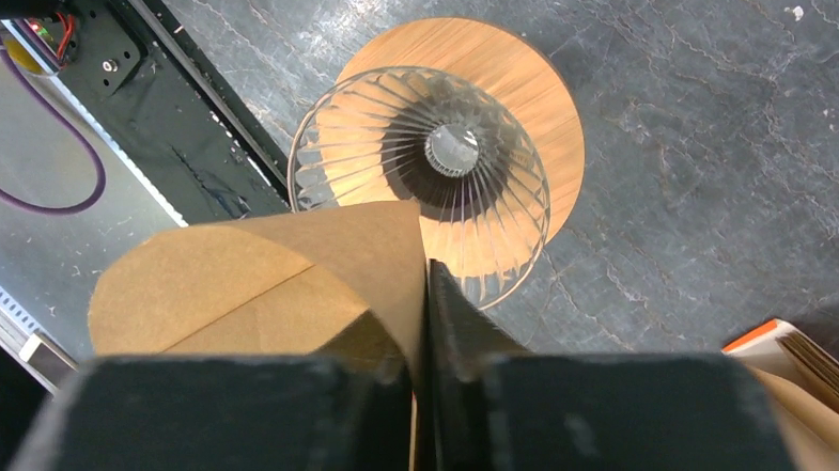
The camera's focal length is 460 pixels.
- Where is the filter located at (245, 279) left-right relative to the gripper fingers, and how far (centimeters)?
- left 5.4 cm
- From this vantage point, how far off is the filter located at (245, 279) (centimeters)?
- about 14.0 cm
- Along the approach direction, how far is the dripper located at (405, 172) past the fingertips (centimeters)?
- about 7.4 cm
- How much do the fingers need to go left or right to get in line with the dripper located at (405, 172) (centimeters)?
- left 0.8 cm
